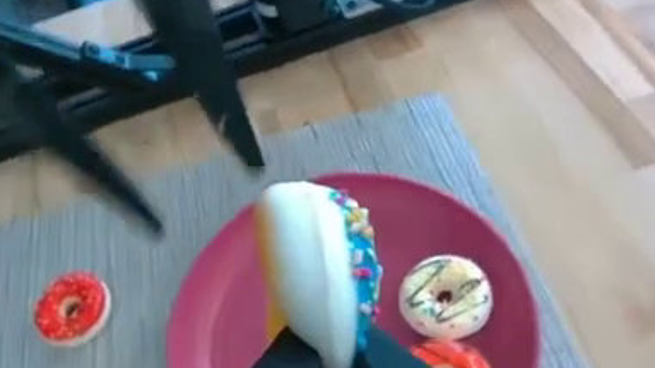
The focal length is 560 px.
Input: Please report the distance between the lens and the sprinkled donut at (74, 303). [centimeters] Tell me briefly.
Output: Along the camera's viewing axis, the sprinkled donut at (74, 303) is 36.2cm out.
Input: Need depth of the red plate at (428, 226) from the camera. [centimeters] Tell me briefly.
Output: The red plate at (428, 226) is at a depth of 33.0cm.
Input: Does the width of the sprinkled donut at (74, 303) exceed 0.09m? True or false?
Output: false
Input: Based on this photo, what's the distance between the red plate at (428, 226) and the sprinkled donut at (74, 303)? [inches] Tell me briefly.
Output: Straight-line distance, the red plate at (428, 226) to the sprinkled donut at (74, 303): 9.1in.
